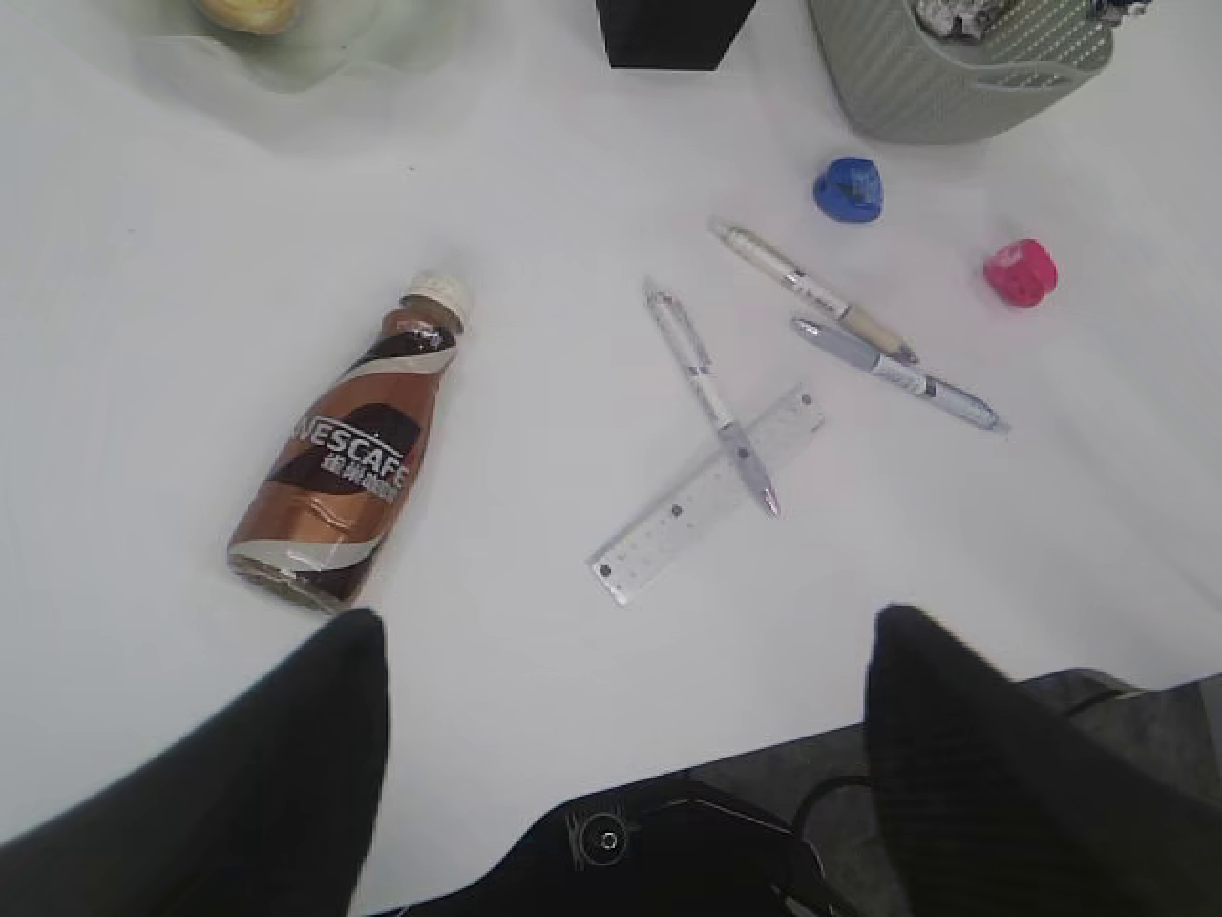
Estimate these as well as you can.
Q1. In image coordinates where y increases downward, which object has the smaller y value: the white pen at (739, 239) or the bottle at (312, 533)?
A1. the white pen

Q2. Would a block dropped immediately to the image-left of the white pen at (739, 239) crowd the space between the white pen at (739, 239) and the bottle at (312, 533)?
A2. yes

